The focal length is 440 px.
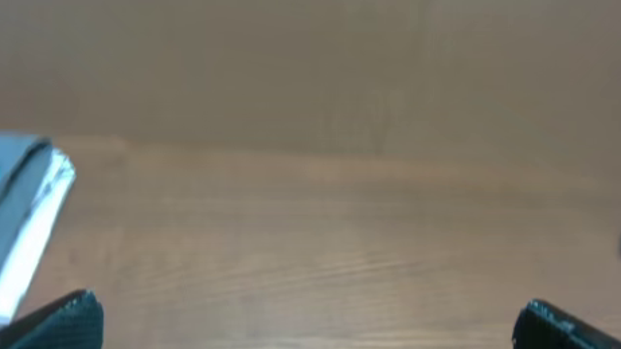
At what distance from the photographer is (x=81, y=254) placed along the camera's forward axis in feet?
1.561

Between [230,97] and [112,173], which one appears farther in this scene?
[230,97]

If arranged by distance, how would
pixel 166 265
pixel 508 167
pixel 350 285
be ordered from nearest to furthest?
pixel 166 265
pixel 350 285
pixel 508 167

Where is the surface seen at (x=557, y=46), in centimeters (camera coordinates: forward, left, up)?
(72.9, -41.9, 21.8)

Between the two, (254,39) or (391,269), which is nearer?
(391,269)

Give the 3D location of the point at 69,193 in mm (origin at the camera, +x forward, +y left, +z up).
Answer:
(547, 303, -24)

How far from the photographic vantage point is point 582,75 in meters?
0.778

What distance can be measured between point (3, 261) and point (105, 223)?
0.117 meters

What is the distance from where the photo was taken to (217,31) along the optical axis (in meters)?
0.599

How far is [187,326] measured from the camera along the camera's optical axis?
43.3 centimetres

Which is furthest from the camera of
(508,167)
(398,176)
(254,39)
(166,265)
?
(508,167)

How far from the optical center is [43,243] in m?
0.466

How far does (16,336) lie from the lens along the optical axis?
0.234ft

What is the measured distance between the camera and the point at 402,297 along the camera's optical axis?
1.738 ft

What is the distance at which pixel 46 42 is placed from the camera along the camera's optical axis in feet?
1.844

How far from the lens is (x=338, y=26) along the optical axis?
63.1 centimetres

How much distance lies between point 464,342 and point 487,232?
0.766 feet

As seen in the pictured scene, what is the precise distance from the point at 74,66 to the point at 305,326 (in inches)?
18.04

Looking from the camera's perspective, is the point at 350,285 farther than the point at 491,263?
No

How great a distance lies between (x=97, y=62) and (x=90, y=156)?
0.132 m

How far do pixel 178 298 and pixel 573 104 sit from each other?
77.5 centimetres

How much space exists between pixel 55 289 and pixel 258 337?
207mm

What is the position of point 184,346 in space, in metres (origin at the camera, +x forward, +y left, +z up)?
(0.415, 0.118, -0.162)
